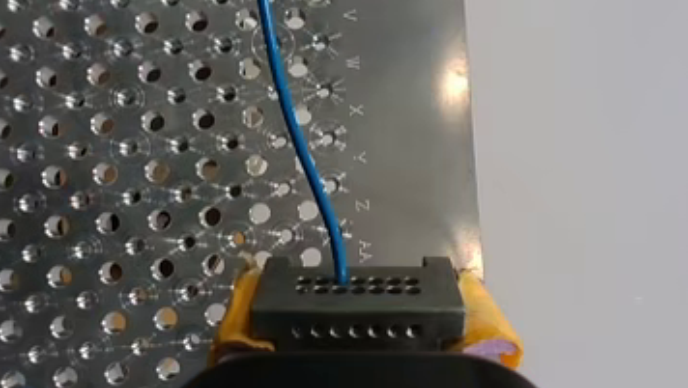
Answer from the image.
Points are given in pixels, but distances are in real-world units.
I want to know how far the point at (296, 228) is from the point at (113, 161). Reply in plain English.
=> ~7.9 cm
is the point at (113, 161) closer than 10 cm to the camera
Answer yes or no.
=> no
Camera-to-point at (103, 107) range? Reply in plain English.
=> Looks like 23.9 cm.
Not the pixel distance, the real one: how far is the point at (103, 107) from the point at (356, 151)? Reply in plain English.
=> It's about 10.5 cm.
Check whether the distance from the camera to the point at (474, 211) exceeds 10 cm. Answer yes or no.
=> yes
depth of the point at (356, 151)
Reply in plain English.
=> About 24.6 cm from the camera.
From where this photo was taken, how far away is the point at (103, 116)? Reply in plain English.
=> Its depth is about 23.9 cm.
